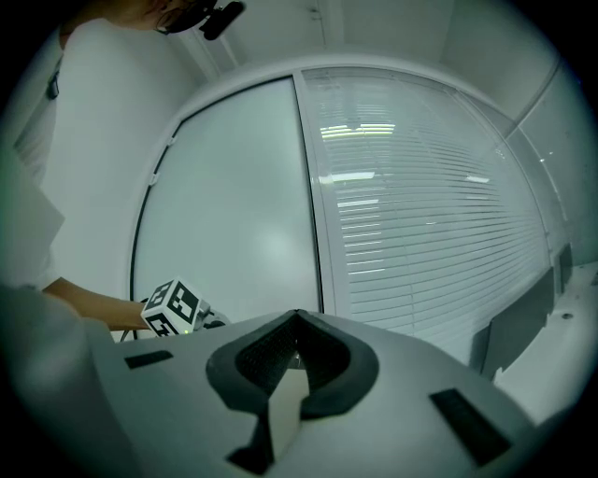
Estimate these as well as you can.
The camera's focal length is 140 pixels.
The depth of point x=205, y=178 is 46.2 cm.
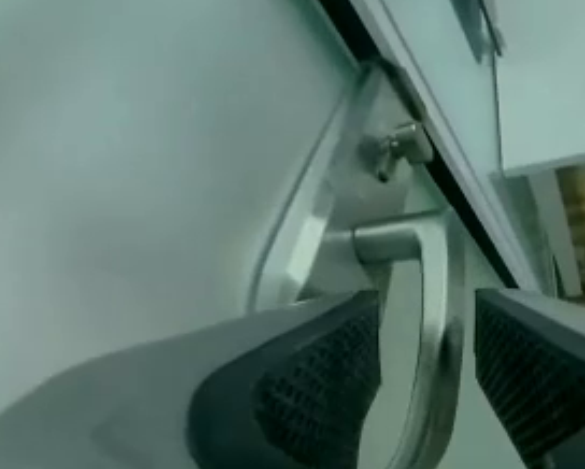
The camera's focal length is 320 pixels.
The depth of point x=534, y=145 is 38.4 cm.
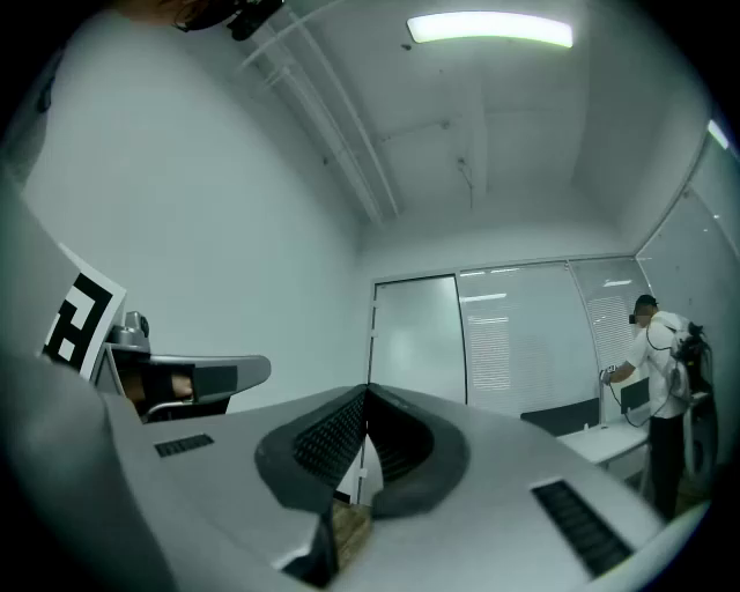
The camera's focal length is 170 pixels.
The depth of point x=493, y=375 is 120.2 cm.
